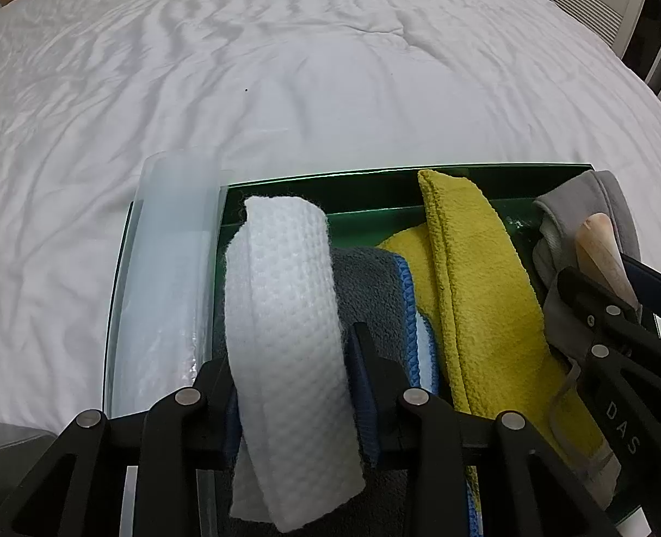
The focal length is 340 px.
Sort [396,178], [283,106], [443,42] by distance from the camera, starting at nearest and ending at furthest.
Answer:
[396,178], [283,106], [443,42]

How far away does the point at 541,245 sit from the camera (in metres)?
0.140

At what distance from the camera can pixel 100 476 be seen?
4.9cm

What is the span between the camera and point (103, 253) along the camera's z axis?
13.8 cm

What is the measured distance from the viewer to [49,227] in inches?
5.63

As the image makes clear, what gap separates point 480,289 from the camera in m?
0.118

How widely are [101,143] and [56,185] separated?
41 millimetres

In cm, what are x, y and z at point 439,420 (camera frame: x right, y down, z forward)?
(2.6, 3.6, 7.0)

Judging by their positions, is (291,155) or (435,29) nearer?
(291,155)

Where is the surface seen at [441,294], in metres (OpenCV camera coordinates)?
(0.041, 0.010, 0.120)

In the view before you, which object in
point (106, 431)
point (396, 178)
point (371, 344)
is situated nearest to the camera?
point (106, 431)

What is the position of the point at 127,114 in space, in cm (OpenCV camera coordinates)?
(-14.1, -10.7, 18.6)

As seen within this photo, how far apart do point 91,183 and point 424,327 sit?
192mm

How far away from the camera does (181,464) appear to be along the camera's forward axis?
0.176 feet

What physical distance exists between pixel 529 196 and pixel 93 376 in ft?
0.773

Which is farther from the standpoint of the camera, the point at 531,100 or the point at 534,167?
the point at 531,100

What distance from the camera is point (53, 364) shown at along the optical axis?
0.378 ft

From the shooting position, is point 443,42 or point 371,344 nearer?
point 371,344

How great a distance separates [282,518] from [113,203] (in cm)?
16.6

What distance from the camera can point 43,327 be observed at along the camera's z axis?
12.1 cm

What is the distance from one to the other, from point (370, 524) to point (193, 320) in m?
0.091

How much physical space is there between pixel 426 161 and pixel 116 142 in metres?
0.190

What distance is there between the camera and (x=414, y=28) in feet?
0.785
